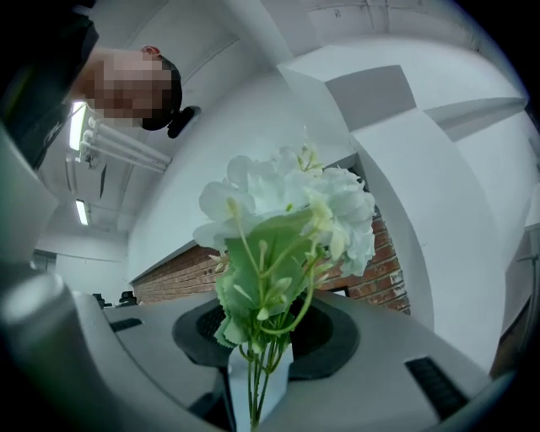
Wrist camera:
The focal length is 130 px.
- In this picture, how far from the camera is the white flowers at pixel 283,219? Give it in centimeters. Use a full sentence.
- The white flowers at pixel 283,219 sits 7.0 centimeters from the camera.
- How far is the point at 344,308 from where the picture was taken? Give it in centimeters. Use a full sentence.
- Looking through the camera, the point at 344,308 is about 6.2 centimeters away.
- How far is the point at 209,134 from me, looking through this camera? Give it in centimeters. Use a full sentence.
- The distance from the camera to the point at 209,134 is 103.4 centimeters.
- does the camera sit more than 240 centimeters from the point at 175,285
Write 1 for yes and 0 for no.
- 0
